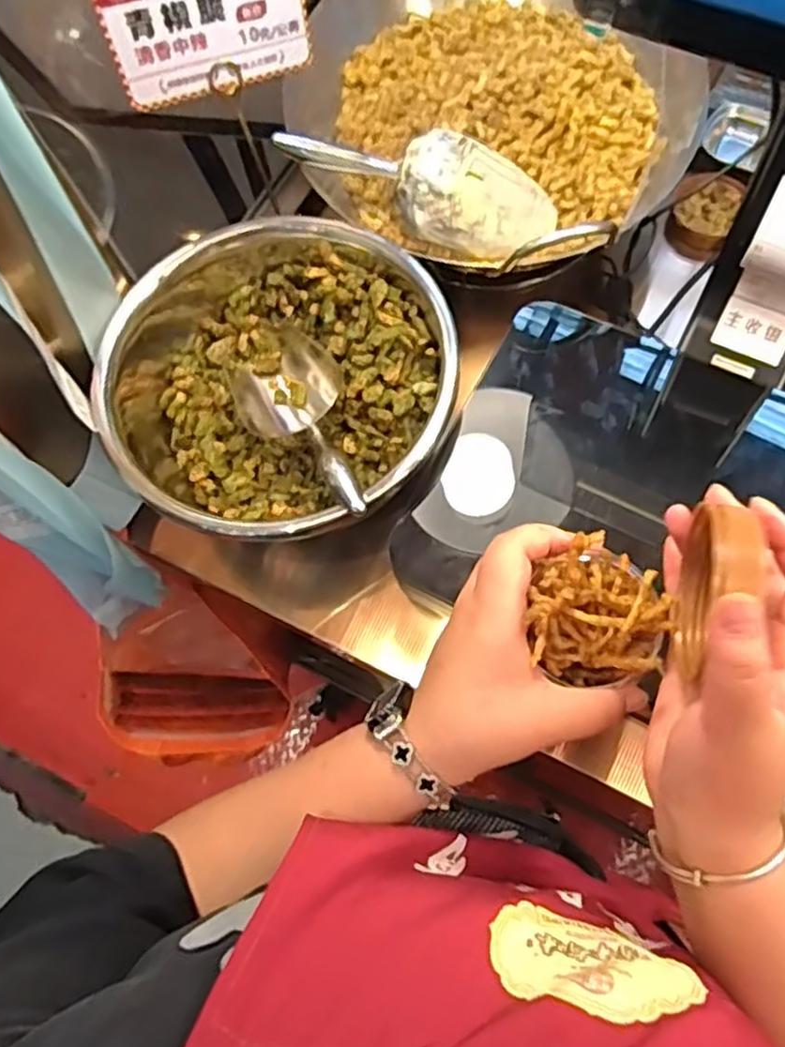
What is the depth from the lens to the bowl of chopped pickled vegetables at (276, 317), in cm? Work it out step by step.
Edge pixels: (90, 384), (458, 384)
True span across the view ≈ 32.0 cm
Span in the image = 458 - 90 = 368 px
Focal length ≈ 700 px
Distance = focal length × true span / span in the image = 700 × 32.0 / 368 = 60.9 cm
